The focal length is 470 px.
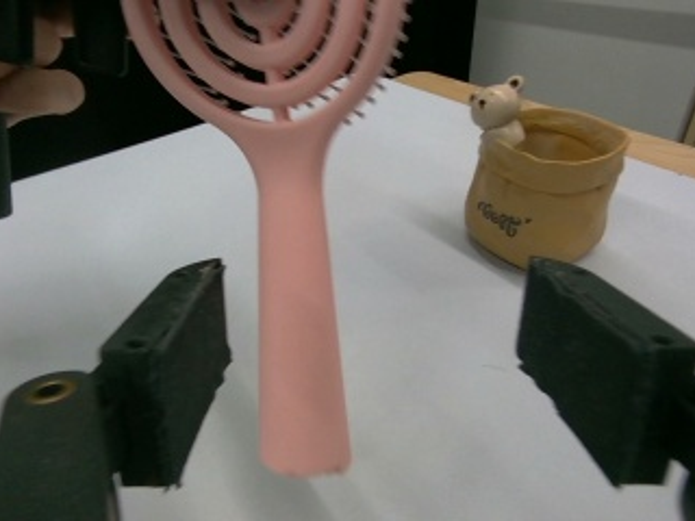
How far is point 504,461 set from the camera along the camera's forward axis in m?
0.201

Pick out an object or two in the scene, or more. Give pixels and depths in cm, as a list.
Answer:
- small tan fabric pouch (544, 185): 25.3 cm

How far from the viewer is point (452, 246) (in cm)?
32.2

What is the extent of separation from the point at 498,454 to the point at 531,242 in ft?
0.412

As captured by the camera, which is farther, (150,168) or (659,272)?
(150,168)

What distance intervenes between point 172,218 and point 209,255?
0.239ft

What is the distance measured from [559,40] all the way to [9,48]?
4.883 ft

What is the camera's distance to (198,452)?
0.216m

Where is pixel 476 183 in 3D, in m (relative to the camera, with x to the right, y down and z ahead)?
(0.080, -0.048, 0.295)

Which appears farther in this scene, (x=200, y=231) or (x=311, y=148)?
(x=200, y=231)

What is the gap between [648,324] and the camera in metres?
0.075

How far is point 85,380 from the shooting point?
0.066 meters

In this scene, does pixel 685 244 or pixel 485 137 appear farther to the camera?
pixel 685 244

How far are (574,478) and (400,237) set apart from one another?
185 mm

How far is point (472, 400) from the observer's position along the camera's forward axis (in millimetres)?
226

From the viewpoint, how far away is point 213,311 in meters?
0.091

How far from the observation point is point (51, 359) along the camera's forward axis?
272mm

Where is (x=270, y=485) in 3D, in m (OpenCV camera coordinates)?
(-0.033, 0.097, 0.202)
